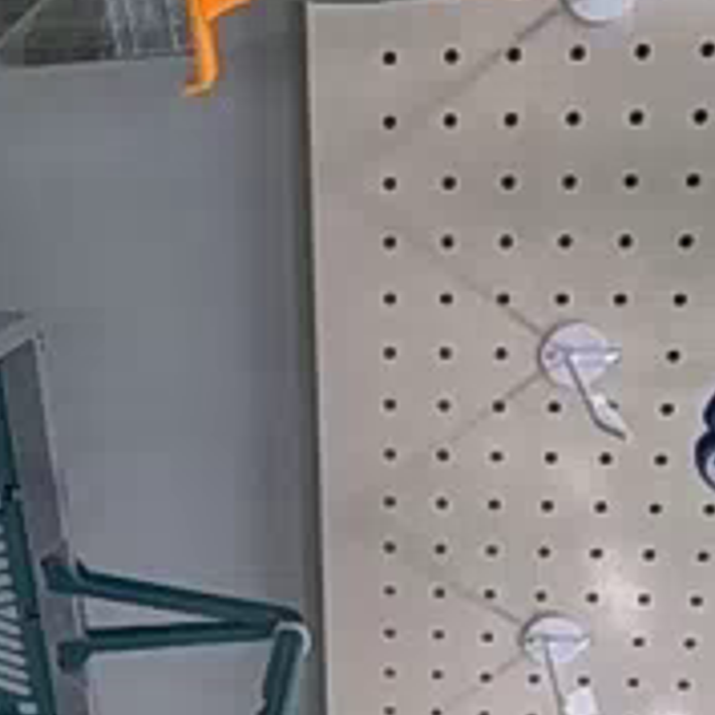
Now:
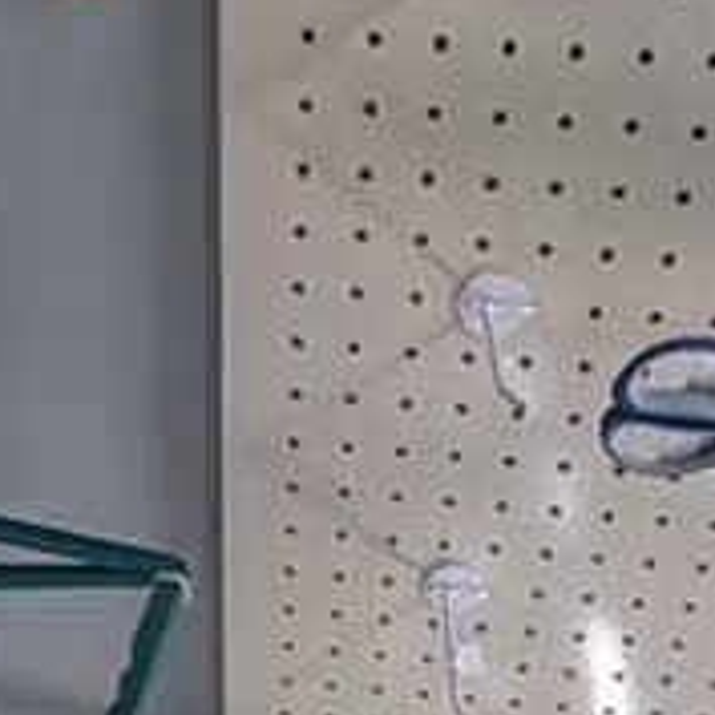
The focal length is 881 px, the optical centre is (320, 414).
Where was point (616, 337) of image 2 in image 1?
[695, 377]
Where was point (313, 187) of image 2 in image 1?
[399, 257]
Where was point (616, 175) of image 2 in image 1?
[682, 225]
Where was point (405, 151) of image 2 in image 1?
[484, 218]
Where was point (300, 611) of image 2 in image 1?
[402, 674]
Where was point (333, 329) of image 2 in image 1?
[423, 389]
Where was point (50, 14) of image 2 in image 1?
[153, 123]
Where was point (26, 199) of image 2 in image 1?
[130, 290]
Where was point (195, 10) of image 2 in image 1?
[283, 109]
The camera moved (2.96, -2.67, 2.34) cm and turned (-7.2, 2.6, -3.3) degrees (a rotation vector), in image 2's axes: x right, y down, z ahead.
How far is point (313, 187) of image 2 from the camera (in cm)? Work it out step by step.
Match in image 1: (399, 257)
Lens distortion: small
With the camera's turn undone = (399, 257) rotated by (7.2, -2.6, 3.3) degrees = (373, 144)
Shift in x = 373 − 313 = 60 px
Pixels from centre = 373 − 320 = 53 px
Depth = (focal length × move right − pixels from centre × move ahead) ÷ shift = (881 × 2.96 − 53 × 2.34) ÷ 60 = (2607.76 − 124.02) ÷ 60 = 2483.74 ÷ 60 = 41.4 cm
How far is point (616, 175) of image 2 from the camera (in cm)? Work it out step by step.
Match in image 1: (682, 225)
Lens distortion: small
With the camera's turn undone = (682, 225) rotated by (7.2, -2.6, 3.3) degrees = (661, 131)
Shift in x = 661 − 616 = 45 px
Pixels from centre = 661 − 320 = 341 px
Depth = (focal length × move right − pixels from centre × move ahead) ÷ shift = (881 × 2.96 − 341 × 2.34) ÷ 45 = (2607.76 − 797.94) ÷ 45 = 1809.82 ÷ 45 = 40.2 cm
